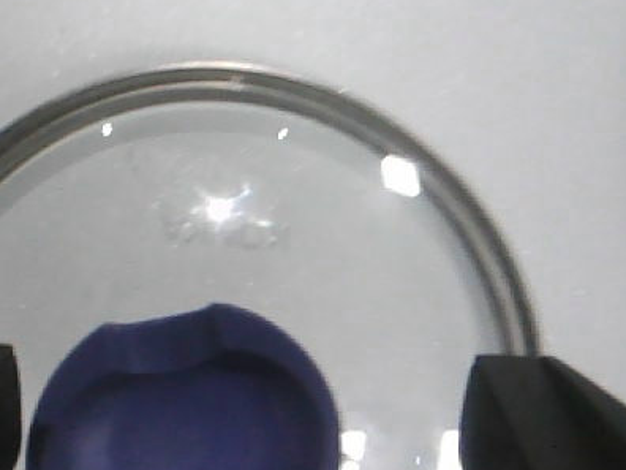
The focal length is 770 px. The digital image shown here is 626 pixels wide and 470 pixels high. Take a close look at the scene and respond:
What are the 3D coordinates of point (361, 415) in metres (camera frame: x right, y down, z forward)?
(0.012, 0.047, 0.203)

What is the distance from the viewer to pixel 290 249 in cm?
20.2

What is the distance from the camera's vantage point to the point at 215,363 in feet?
0.486

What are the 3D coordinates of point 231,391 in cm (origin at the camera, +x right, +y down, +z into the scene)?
(-1.6, 3.0, 14.9)

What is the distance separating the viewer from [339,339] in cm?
20.3

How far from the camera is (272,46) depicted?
20.2cm

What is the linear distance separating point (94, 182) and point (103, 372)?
2.70 inches

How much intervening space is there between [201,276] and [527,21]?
0.107m

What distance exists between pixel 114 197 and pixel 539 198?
11.1 cm

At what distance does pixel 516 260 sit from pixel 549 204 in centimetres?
1.7

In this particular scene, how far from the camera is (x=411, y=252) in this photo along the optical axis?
205 millimetres

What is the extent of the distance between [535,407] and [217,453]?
0.072 metres

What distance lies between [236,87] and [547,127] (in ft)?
0.267

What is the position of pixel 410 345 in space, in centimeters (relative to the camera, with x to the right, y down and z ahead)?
(2.5, 2.9, 20.5)

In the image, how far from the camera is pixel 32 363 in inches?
7.75

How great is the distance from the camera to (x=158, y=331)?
0.147m

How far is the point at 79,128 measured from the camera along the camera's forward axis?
198 millimetres

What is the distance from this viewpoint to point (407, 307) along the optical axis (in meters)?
0.205
